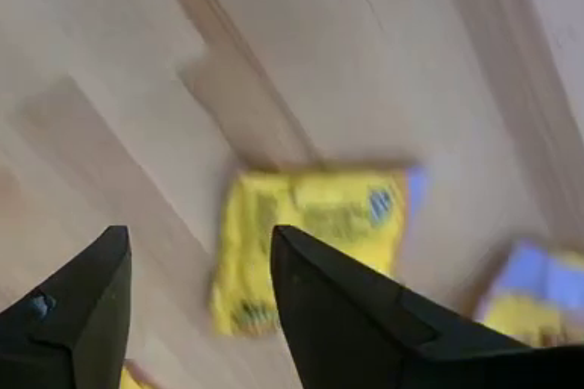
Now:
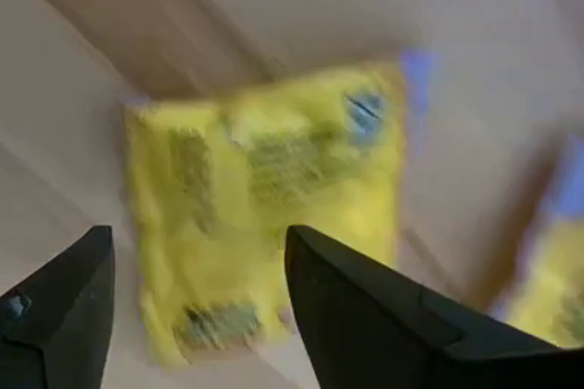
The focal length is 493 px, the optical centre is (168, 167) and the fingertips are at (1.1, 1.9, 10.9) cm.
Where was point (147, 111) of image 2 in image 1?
[246, 177]
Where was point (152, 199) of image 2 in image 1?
[236, 228]
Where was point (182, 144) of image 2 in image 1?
[265, 203]
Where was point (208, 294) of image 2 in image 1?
[258, 294]
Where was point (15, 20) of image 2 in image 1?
[179, 111]
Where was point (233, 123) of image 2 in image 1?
[296, 193]
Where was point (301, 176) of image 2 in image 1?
[332, 233]
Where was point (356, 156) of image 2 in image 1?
[369, 228]
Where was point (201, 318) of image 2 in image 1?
[251, 310]
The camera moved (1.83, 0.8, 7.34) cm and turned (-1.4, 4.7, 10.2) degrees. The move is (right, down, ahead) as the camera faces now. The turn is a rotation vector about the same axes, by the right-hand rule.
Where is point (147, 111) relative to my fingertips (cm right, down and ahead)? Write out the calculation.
In image 1: (246, 177)
Lens distortion: small
Without the rotation = (246, 177) rotated by (1.4, -4.7, -10.2) degrees = (205, 155)
Disparity in x = 205 - 147 = 58 px
Pixels from centre = 205 - 168 = 37 px
Depth = (focal length × move right - pixels from centre × move ahead) / disparity = (493 × 1.83 - 37 × 7.34) / 58 = (902.19 - 271.58) / 58 = 630.61 / 58 = 10.9 cm
Right of the camera = (x - centre x) × depth / focal length = (147 - 168) × 10.9 / 493 = -0.5 cm
Down from the camera = (y - centre y) × depth / focal length = (111 - 167) × 10.9 / 493 = -1.2 cm
Offset = (right, down, depth) - fingertips = (-0.5, -1.2, 10.9) - (1.1, 1.9, 10.9) = (-1.6, -3.1, 0.0) cm
Between the fingers? no
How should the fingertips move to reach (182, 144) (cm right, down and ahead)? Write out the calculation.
In image 1: (265, 203)
Lens distortion: small
Without the rotation = (265, 203) rotated by (1.4, -4.7, -10.2) degrees = (227, 177)
Disparity in x = 227 - 182 = 45 px
Pixels from centre = 227 - 168 = 59 px
Depth = (focal length × move right - pixels from centre × move ahead) / disparity = (493 × 1.83 - 59 × 7.34) / 45 = (902.19 - 433.06) / 45 = 469.13 / 45 = 10.4 cm
Right of the camera = (x - centre x) × depth / focal length = (182 - 168) × 10.4 / 493 = 0.3 cm
Down from the camera = (y - centre y) × depth / focal length = (144 - 167) × 10.4 / 493 = -0.5 cm
Offset = (right, down, depth) - fingertips = (0.3, -0.5, 10.4) - (1.1, 1.9, 10.9) = (-0.8, -2.4, -0.5) cm
Between the fingers? no
